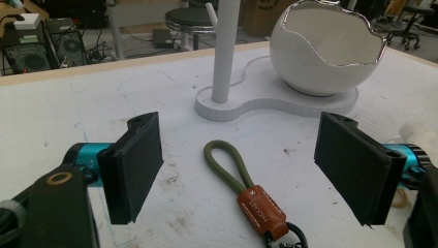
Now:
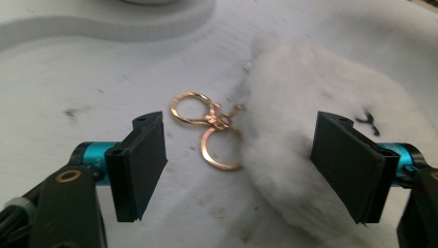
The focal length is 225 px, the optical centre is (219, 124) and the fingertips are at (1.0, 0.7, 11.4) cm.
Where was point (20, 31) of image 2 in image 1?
[253, 104]
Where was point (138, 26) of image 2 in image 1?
[313, 108]
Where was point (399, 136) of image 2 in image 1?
out of view
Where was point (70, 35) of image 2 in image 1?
[273, 109]
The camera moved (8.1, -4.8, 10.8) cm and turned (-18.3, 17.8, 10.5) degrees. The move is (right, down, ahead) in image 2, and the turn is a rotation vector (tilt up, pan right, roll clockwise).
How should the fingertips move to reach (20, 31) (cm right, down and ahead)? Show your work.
Match in image 1: (253, 104)
Lens distortion: small
With the camera's turn undone = (253, 104) rotated by (18.3, -17.8, -10.5) degrees = (170, 26)
Shift in x = 170 - 20 = 150 px
Pixels from centre = 170 - 219 = -49 px
Depth = (focal length · move right - pixels from centre · move ahead) / shift = (225 · 8.1 - (-49) · 10.8) / 150 = (1822.5 - (-529.2)) / 150 = 2351.7 / 150 = 15.7 cm
Right of the camera = (x - centre x) · depth / focal length = (20 - 219) · 15.7 / 225 = -13.9 cm
Down from the camera = (y - centre y) · depth / focal length = (31 - 124) · 15.7 / 225 = -6.5 cm
From the fingertips = (right, down, depth) - fingertips = (-13.9, -6.5, 15.7) - (1.0, 0.7, 11.4) = (-14.9, -7.2, 4.3) cm
Between the fingers? no
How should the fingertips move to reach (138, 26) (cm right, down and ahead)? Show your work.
Match in image 1: (313, 108)
Lens distortion: small
With the camera's turn undone = (313, 108) rotated by (18.3, -17.8, -10.5) degrees = (231, 24)
Shift in x = 231 - 138 = 93 px
Pixels from centre = 231 - 219 = 12 px
Depth = (focal length · move right - pixels from centre · move ahead) / shift = (225 · 8.1 - 12 · 10.8) / 93 = (1822.5 - 129.6) / 93 = 1692.9 / 93 = 18.2 cm
Right of the camera = (x - centre x) · depth / focal length = (138 - 219) · 18.2 / 225 = -6.6 cm
Down from the camera = (y - centre y) · depth / focal length = (26 - 124) · 18.2 / 225 = -7.9 cm
From the fingertips = (right, down, depth) - fingertips = (-6.6, -7.9, 18.2) - (1.0, 0.7, 11.4) = (-7.6, -8.6, 6.8) cm
Between the fingers? no
